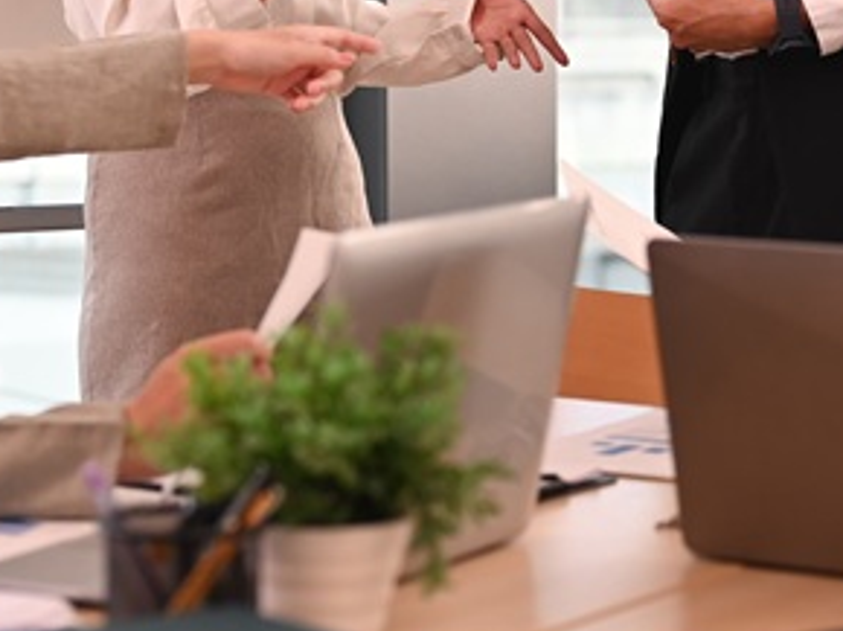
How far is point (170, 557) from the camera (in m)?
1.770
